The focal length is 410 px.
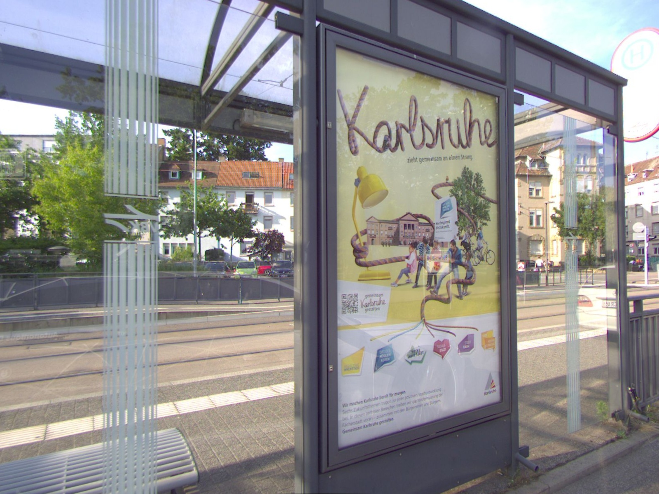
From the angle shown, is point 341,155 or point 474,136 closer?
point 341,155

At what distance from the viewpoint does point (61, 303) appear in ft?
36.0

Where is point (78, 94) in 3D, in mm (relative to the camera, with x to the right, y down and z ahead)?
(-829, -484, 1331)

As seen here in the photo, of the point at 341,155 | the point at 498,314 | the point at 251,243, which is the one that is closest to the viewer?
the point at 251,243

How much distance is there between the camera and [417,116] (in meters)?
2.11

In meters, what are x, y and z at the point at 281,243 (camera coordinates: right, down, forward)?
(-0.20, -0.01, 1.65)

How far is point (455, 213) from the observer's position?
2.23 m

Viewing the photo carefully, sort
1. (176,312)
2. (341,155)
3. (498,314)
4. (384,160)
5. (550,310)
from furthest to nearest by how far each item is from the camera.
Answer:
(550,310) → (498,314) → (176,312) → (384,160) → (341,155)

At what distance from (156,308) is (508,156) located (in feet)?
30.3

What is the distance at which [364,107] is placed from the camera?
185cm

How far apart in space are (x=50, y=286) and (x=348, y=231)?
1206 centimetres

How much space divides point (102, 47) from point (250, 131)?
2.27 m

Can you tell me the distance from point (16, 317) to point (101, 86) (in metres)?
9.35

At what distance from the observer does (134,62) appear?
4.18 feet

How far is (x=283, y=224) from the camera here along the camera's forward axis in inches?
66.3

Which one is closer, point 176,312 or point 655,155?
point 176,312

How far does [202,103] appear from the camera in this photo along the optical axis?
1521mm

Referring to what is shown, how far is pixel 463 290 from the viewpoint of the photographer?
7.38 feet

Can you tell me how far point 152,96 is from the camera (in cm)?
142

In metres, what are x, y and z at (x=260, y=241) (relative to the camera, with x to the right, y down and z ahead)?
(-0.28, -0.02, 1.64)

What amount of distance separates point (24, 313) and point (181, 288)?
4469 mm

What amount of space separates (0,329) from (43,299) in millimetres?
2998

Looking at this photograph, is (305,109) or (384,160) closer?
(305,109)
